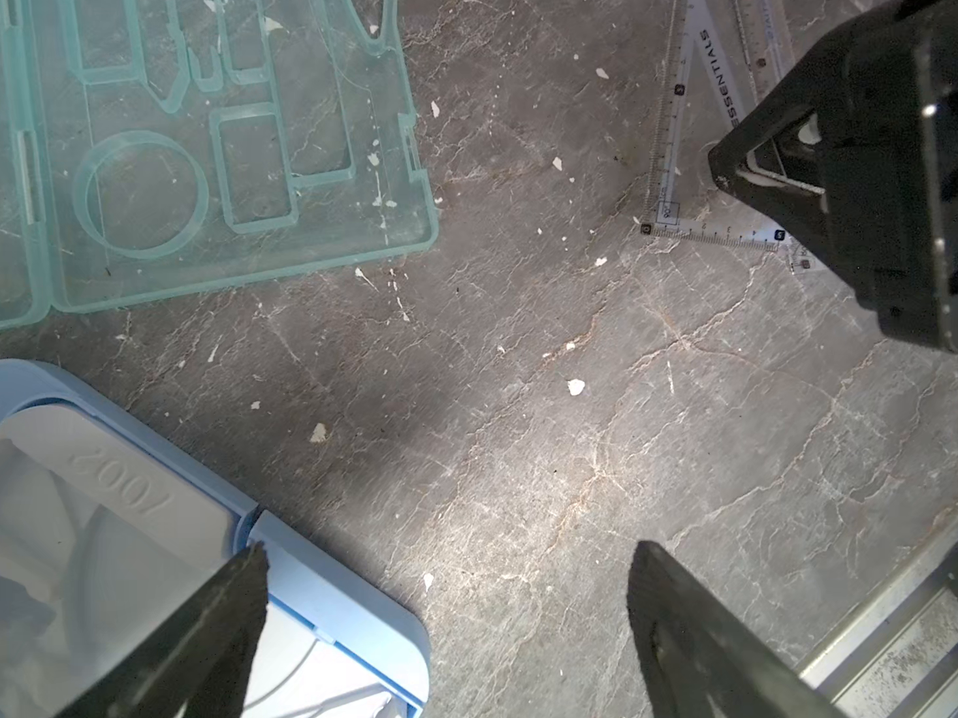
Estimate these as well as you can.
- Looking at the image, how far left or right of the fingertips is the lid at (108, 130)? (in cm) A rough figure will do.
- left: 14 cm
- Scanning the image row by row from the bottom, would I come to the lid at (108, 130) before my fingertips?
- no
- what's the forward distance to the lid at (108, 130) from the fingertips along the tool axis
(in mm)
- 138 mm
